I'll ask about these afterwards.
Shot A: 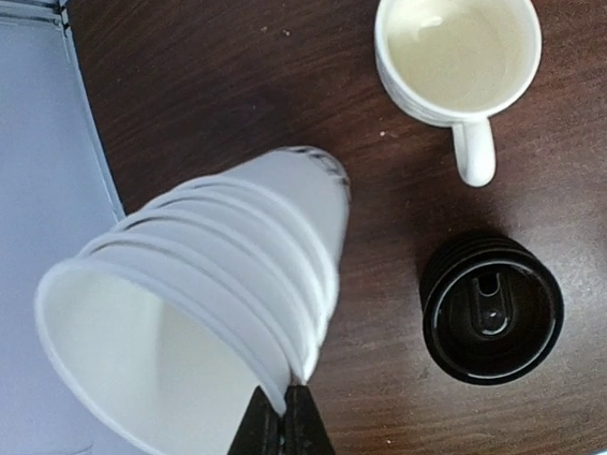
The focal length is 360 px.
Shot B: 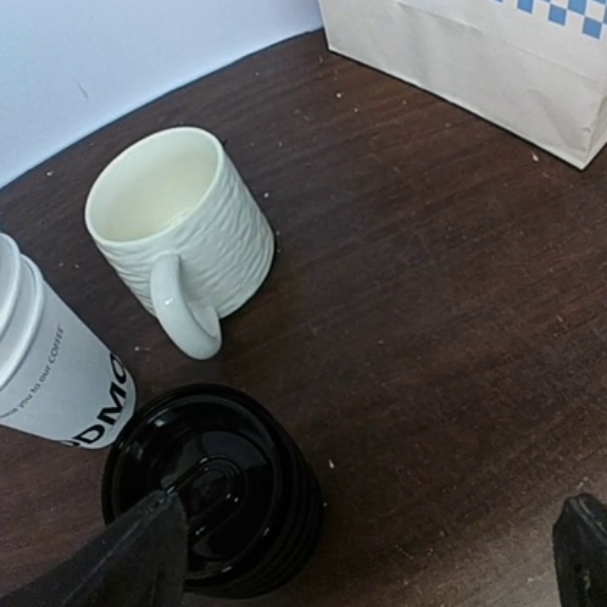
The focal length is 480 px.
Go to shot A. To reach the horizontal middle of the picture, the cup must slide left.
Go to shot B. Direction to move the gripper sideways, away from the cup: right.
